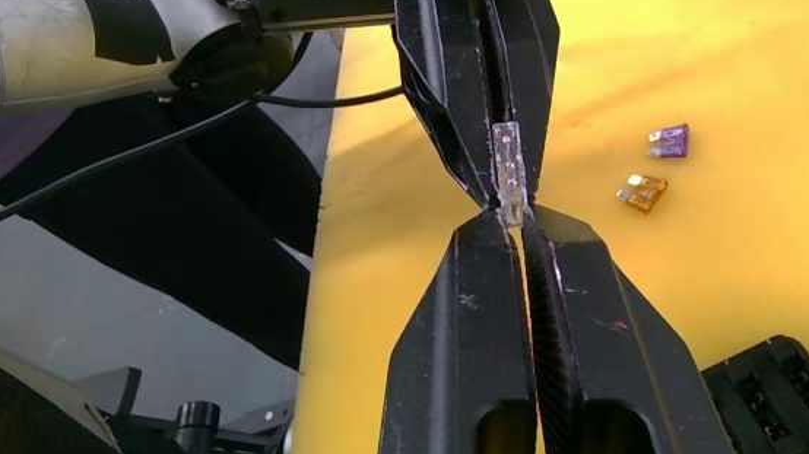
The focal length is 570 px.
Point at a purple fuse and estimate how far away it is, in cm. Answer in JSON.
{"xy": [672, 142], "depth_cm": 26.5}
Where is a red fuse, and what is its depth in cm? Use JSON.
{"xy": [646, 189], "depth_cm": 25.7}
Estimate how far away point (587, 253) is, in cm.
7.6
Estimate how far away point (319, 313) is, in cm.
31.7
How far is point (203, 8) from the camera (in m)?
0.276
